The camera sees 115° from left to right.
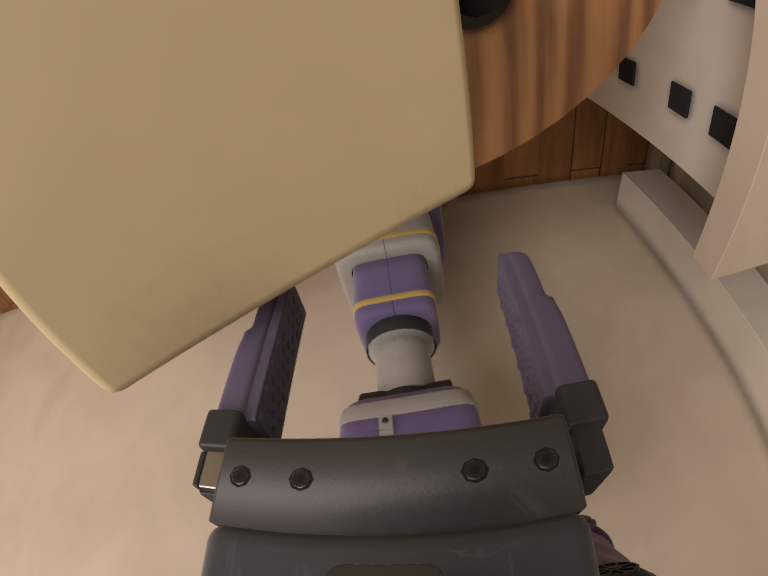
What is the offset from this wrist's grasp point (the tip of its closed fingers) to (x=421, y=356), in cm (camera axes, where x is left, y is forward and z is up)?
(-5.4, 46.0, -10.8)

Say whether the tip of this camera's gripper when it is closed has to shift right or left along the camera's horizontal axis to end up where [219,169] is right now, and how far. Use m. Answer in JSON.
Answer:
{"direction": "left", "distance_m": 0.041}

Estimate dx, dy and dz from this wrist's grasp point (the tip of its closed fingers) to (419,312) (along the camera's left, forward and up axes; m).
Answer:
(-0.054, 0.493, -0.041)

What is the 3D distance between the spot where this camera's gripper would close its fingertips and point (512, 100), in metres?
0.383

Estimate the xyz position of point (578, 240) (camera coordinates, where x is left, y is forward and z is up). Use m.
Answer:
(-0.621, 1.107, 0.152)

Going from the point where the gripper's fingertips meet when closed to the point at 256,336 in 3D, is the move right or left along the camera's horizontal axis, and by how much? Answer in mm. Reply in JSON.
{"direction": "left", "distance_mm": 42}

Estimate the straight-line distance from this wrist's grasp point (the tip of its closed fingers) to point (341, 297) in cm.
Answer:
100.1

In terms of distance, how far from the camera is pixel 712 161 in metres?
0.464

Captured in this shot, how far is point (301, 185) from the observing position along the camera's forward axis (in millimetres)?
90

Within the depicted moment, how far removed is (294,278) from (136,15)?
7.8 centimetres

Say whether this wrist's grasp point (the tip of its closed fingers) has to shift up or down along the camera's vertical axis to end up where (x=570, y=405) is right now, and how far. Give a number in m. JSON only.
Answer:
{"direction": "down", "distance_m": 0.027}

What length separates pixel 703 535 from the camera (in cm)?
46.4

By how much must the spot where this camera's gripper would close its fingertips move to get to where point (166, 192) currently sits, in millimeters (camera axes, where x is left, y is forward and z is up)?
(51, -58, 20)

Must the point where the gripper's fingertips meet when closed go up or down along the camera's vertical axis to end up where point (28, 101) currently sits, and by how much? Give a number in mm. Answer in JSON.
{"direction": "up", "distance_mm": 34}

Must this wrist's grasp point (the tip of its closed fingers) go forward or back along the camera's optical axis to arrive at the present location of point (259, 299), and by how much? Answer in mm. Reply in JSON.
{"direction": "back", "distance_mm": 28}

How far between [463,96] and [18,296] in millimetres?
130

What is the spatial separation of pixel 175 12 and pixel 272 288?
74 millimetres

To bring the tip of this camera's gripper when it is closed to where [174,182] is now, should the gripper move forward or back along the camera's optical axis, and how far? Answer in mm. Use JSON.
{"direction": "back", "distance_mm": 58}

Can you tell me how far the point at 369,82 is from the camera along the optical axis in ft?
0.276

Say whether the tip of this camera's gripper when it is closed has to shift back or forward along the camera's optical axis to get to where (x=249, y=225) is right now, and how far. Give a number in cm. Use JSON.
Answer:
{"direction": "back", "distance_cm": 4.2}
